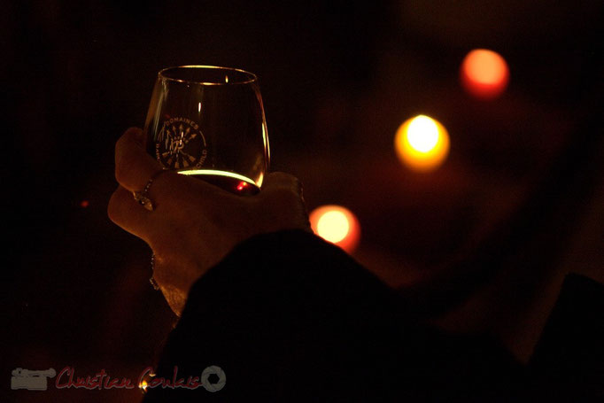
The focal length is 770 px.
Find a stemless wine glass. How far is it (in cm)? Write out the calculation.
Location: (210, 126)
Endpoints: (158, 73), (261, 185)
Size in the image = sqrt((261 - 158)^2 + (185 - 73)^2) = 152 px
True size: about 9.2 cm
Depth = focal length * true size / size in the image = 770 * 9.2 / 152 = 46.6 cm
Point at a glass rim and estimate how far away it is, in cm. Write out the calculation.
Location: (208, 68)
Endpoints: (158, 73), (257, 77)
Size in the image = sqrt((257 - 158)^2 + (77 - 73)^2) = 99 px
True size: about 6.1 cm
Depth = focal length * true size / size in the image = 770 * 6.1 / 99 = 47.4 cm
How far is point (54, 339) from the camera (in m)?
0.624
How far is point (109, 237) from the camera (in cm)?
72.3
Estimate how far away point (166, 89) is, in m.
0.453
